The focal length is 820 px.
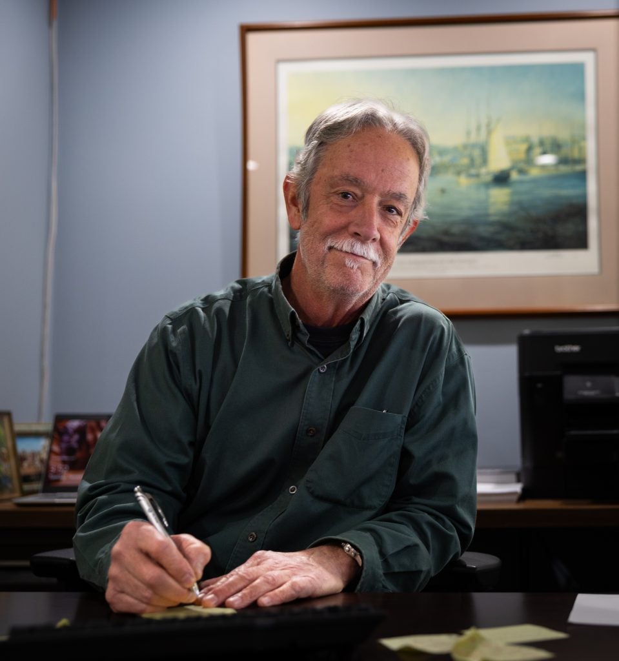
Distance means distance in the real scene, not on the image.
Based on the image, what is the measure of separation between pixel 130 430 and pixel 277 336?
308mm

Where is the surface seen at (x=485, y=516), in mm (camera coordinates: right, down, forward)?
(399, 421, 1850)

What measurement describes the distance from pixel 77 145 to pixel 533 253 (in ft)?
4.92

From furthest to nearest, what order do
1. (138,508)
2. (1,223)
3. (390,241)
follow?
(1,223)
(390,241)
(138,508)

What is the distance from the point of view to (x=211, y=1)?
2668 millimetres

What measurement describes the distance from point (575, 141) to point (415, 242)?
574mm

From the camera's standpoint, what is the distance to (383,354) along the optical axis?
4.72 ft

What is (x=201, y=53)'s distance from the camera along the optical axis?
266 centimetres

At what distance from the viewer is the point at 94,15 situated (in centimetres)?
269

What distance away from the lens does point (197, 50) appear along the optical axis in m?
2.66

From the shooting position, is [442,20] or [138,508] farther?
[442,20]

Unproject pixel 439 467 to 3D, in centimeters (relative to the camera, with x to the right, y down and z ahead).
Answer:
(21, 23, 135)

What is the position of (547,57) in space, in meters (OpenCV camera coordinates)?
(0.74, -0.85, 2.55)

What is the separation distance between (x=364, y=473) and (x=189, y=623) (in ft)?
2.30

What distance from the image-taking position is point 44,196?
262 centimetres

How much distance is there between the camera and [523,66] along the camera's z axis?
2.55 m

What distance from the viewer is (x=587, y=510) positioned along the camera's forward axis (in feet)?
6.14

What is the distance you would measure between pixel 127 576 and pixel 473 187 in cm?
188

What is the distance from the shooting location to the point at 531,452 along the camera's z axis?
2109 mm

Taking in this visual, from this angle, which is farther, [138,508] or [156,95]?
[156,95]

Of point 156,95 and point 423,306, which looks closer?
point 423,306

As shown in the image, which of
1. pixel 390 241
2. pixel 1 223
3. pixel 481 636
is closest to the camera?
pixel 481 636

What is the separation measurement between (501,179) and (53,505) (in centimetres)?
160
